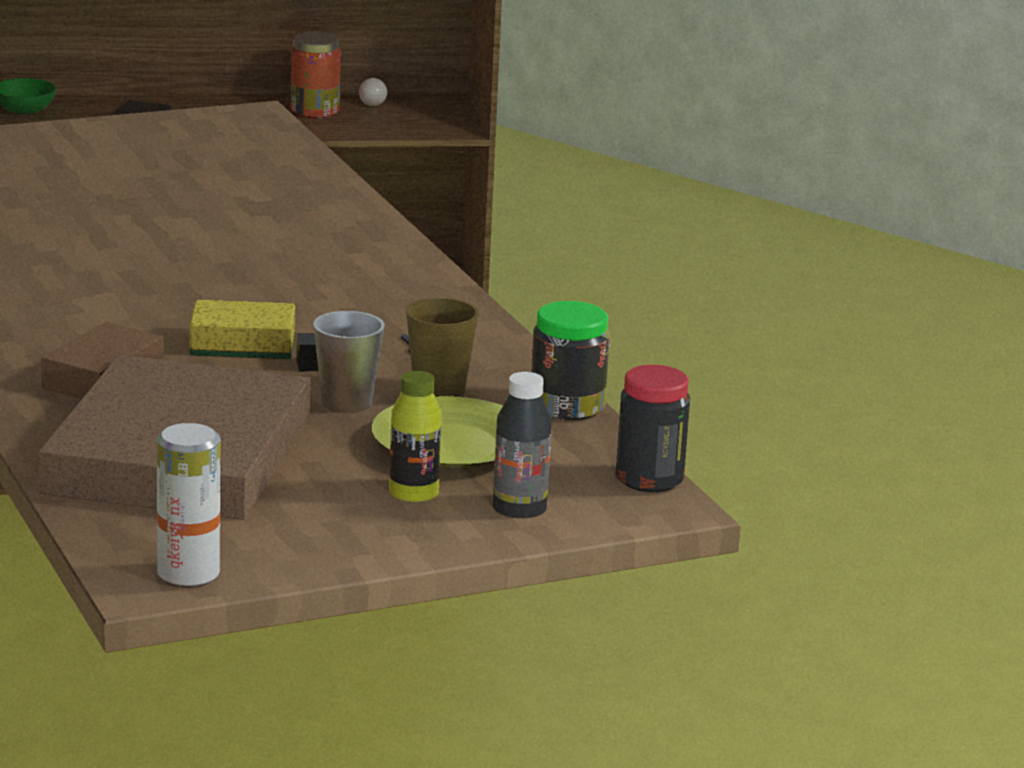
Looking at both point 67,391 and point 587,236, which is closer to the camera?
point 67,391

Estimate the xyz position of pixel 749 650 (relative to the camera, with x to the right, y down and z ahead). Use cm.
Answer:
(33.6, 37.7, 418.3)

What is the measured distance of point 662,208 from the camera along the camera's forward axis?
5.84m

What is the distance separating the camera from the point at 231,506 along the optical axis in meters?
2.65

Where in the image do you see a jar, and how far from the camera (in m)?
(572, 358), 2.849 m

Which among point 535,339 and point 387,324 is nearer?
point 535,339

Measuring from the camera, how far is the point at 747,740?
395.2cm

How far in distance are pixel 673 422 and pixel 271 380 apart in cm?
39.9

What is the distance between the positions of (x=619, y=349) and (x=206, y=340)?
224.8cm

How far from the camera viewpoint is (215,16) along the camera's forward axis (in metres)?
4.51

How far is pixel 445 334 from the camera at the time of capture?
2.86 metres

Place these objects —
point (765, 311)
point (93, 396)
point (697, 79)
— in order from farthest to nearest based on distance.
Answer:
point (697, 79) → point (765, 311) → point (93, 396)

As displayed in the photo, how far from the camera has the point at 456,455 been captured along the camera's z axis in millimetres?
2786

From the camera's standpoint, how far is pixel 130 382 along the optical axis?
2812 mm

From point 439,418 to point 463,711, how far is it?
4.491ft

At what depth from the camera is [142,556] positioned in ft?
8.45

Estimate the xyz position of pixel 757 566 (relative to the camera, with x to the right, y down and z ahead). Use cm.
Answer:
(36.7, 27.3, 442.6)

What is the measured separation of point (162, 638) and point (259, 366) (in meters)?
0.53
